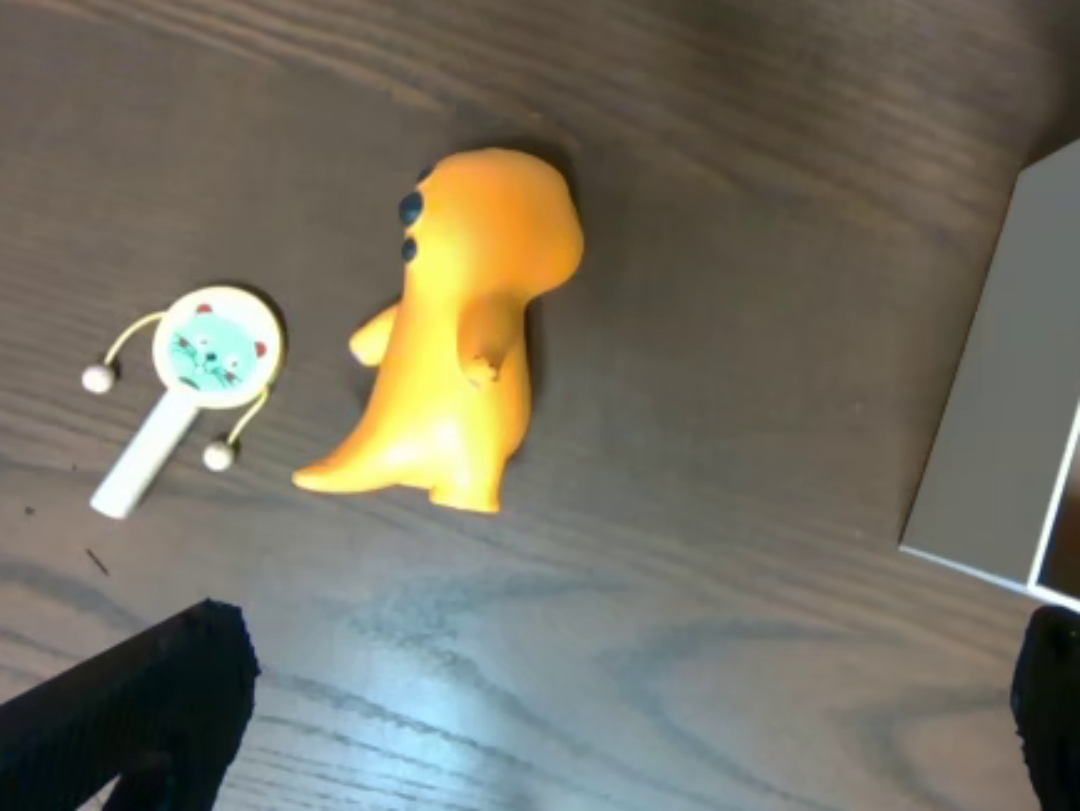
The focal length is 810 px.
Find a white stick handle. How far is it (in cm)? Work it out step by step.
Location: (170, 420)
Opposite edges: (105, 512), (185, 398)
Apparent size = sqrt((185 - 105)^2 + (512 - 398)^2) = 139 px
Actual size: about 5.4 cm
Depth = focal length * actual size / apparent size = 810 * 5.4 / 139 = 31.5 cm
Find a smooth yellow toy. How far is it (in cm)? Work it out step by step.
Location: (492, 250)
Opposite edges: (400, 482), (516, 153)
Apparent size = sqrt((516 - 400)^2 + (482 - 153)^2) = 349 px
Actual size: about 12.9 cm
Depth = focal length * actual size / apparent size = 810 * 12.9 / 349 = 29.9 cm
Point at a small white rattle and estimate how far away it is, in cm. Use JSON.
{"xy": [220, 333], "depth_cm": 33.3}
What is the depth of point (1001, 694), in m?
0.359
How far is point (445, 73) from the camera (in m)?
0.359
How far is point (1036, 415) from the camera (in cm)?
28.6
